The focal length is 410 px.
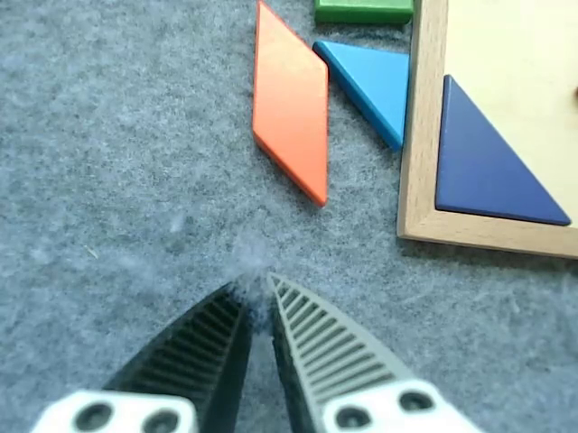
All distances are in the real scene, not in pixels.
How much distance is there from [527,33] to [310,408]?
0.153 meters

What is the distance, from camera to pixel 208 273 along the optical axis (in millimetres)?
136

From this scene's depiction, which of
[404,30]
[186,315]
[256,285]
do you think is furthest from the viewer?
[404,30]

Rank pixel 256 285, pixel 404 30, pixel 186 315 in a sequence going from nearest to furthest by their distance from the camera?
pixel 186 315 < pixel 256 285 < pixel 404 30

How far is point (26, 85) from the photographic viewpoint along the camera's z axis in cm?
14.3

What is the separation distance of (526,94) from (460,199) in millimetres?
51

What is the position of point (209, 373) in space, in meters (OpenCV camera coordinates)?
(-0.018, 0.035, 0.091)

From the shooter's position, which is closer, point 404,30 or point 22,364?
point 22,364

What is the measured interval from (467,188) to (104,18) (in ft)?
0.461

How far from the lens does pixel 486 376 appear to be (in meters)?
0.135

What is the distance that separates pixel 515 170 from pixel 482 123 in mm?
19

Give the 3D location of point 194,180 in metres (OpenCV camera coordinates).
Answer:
(-0.033, -0.012, 0.140)

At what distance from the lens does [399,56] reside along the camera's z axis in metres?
0.141

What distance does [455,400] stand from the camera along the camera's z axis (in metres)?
0.133

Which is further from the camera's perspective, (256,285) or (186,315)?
(256,285)

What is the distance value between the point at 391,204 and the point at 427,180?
1.5 centimetres

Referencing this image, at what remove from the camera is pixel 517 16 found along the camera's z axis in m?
0.152

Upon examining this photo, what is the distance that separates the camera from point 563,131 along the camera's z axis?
0.147m

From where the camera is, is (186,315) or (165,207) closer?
(186,315)

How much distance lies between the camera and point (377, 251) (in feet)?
0.457

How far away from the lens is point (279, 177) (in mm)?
142

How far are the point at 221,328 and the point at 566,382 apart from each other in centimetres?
11.7

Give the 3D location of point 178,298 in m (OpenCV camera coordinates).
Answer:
(-0.036, 0.027, 0.134)
